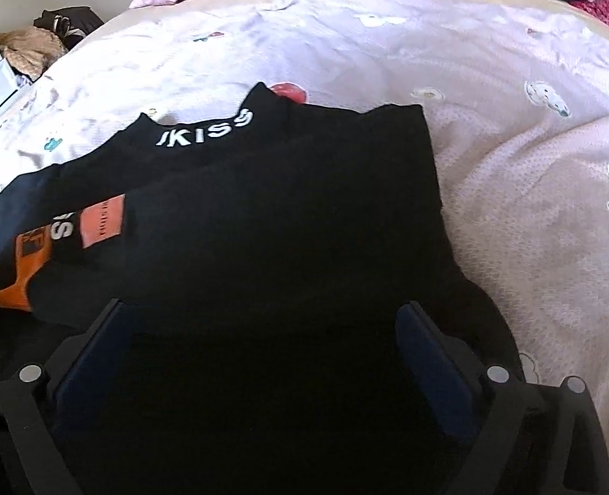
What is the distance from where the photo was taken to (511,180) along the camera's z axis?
0.20 metres

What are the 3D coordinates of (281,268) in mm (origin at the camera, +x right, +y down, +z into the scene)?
(-12, 11, 179)

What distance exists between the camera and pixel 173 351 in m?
0.16

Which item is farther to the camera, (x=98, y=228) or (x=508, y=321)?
(x=98, y=228)

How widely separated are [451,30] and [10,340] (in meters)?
0.59

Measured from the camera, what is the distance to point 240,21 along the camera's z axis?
0.47 m

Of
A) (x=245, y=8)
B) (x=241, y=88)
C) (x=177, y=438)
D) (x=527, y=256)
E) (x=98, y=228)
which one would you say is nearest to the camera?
(x=177, y=438)

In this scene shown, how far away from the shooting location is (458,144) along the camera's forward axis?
229mm

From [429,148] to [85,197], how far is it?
290 millimetres

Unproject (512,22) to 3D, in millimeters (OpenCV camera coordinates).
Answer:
(368, -353, 364)

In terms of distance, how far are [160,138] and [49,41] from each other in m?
1.74

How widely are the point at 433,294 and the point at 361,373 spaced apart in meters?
0.05

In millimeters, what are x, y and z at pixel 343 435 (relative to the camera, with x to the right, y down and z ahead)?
(19, 83, 127)

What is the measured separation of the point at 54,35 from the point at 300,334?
2.01 metres

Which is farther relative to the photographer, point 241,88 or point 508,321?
point 241,88

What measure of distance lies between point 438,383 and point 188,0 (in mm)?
1258

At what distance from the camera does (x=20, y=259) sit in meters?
0.21

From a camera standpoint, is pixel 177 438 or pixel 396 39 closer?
pixel 177 438

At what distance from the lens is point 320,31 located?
0.39 metres

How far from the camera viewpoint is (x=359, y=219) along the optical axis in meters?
0.19

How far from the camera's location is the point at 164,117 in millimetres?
314

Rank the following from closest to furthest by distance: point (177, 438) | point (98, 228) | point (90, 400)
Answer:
point (90, 400) → point (177, 438) → point (98, 228)

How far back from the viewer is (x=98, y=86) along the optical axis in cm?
40.5
